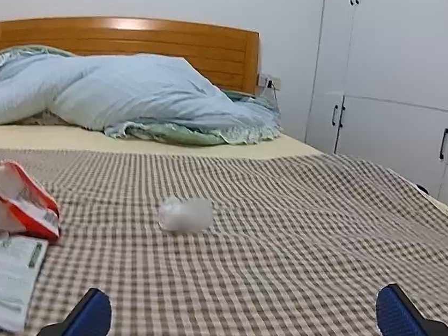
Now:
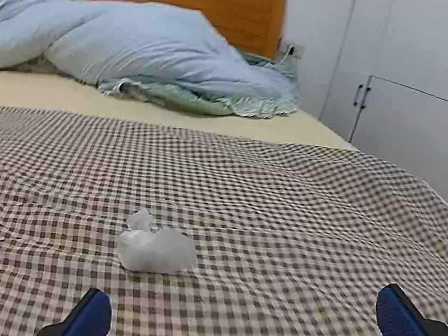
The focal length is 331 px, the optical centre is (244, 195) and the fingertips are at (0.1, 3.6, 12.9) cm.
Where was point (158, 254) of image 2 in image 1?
[188, 216]
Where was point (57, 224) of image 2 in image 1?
[108, 215]
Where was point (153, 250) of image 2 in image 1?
[185, 214]
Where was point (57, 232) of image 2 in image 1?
[110, 219]
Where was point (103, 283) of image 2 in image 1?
[152, 251]
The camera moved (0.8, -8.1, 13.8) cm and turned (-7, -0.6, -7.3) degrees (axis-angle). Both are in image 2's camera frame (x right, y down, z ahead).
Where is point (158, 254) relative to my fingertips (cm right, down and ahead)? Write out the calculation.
In image 1: (188, 216)
Lens distortion: small
Without the rotation = (188, 216) rotated by (7, 0.6, 7.3) degrees = (192, 169)
Parallax in y = 169 - 254 = -85 px
Pixels from centre = 169 - 195 = -26 px
Depth = (focal length * move down - pixels from centre * move ahead) / parallax = (331 * (-8.1) - (-26) * 13.8) / (-85) = (-2681.1 - (-358.8)) / (-85) = -2322.3 / (-85) = 27.3 cm
Right of the camera: about -7.4 cm
Down from the camera: about 5.1 cm
From the fingertips = (right, down, depth) - fingertips = (-7.4, 5.1, 27.3) - (0.1, 3.6, 12.9) = (-7.5, 1.5, 14.4) cm
Between the fingers? no
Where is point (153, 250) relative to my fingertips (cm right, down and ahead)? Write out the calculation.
In image 1: (185, 214)
Lens distortion: small
Without the rotation = (185, 214) rotated by (7, 0.6, 7.3) degrees = (189, 166)
Parallax in y = 166 - 250 = -84 px
Pixels from centre = 166 - 195 = -29 px
Depth = (focal length * move down - pixels from centre * move ahead) / parallax = (331 * (-8.1) - (-29) * 13.8) / (-84) = (-2681.1 - (-400.2)) / (-84) = -2280.9 / (-84) = 27.2 cm
Right of the camera: about -7.7 cm
Down from the camera: about 4.7 cm
From the fingertips = (right, down, depth) - fingertips = (-7.7, 4.7, 27.2) - (0.1, 3.6, 12.9) = (-7.8, 1.1, 14.3) cm
Between the fingers? no
